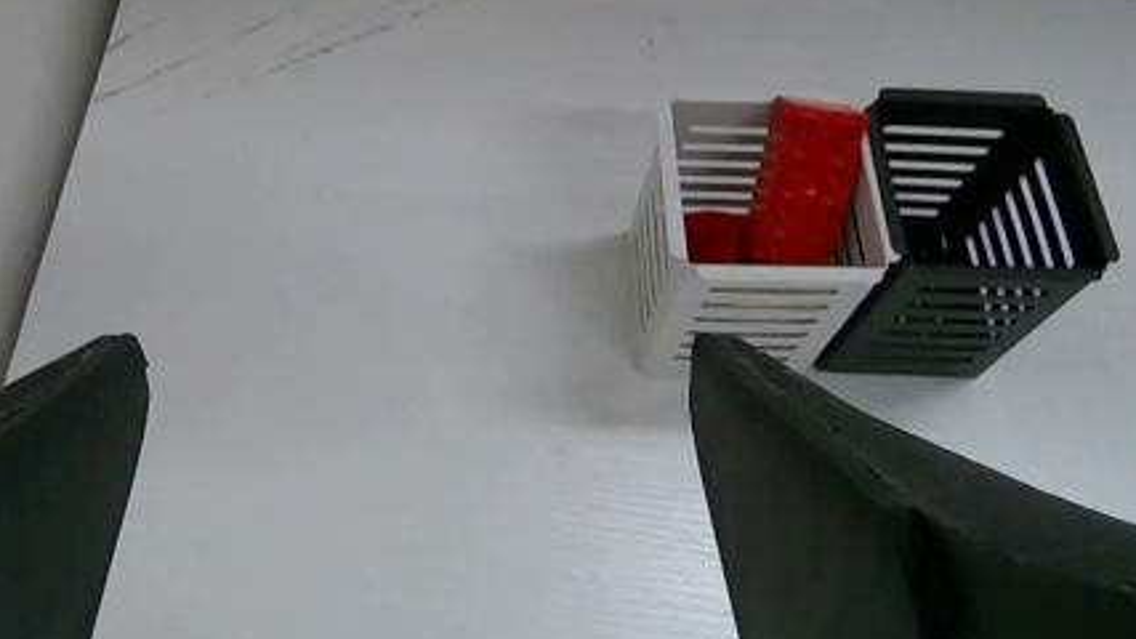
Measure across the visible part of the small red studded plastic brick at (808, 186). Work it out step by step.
True size ≈ 3.6 cm
Edges: (760, 175), (851, 196)
Apparent size = √((851 - 760)² + (196 - 175)²) = 93 px
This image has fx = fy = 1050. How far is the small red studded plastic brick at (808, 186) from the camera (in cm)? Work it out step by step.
Distance = focal length · true size / apparent size = 1050 · 3.6 / 93 = 40.6 cm
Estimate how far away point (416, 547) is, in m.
0.431
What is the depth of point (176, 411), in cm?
45.9
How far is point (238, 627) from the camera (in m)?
0.415
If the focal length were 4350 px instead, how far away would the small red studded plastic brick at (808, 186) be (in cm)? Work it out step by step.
Distance = focal length · true size / apparent size = 4350 · 3.6 / 93 = 168.4 cm
